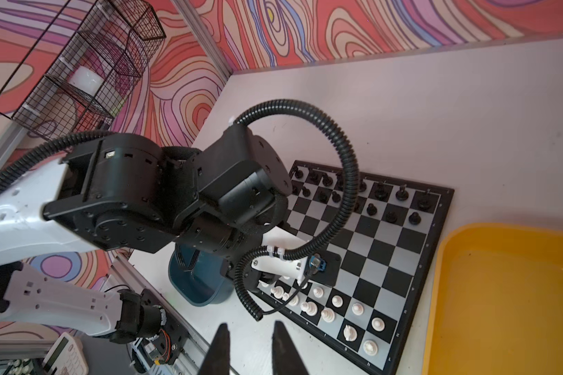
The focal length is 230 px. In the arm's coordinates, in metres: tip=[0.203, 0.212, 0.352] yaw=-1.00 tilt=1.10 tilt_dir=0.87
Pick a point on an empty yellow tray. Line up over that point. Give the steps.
Empty yellow tray: at (502, 319)
Going straight down, the gripper lands at: (356, 348)
Error right in the picture ~ 0.174 m
Error up in the picture ~ 0.026 m
Picture right, in the arm's axes = (cos(yaw), sin(yaw)) = (cos(-1.00), sin(-1.00)) = (0.540, -0.841)
Picture up, in the arm's axes = (-sin(yaw), cos(yaw)) = (0.841, 0.540)
Move = error right * picture right + error up * picture up = 0.174 * (0.540, -0.841) + 0.026 * (0.841, 0.540) = (0.116, -0.132) m
Target = tip + move = (0.203, 0.212) + (0.116, -0.132) = (0.319, 0.080) m
Length of the move = sqrt(0.116**2 + (-0.132)**2) = 0.176 m
Lined up before moving (within 0.02 m)? 0.176 >= 0.02, so no
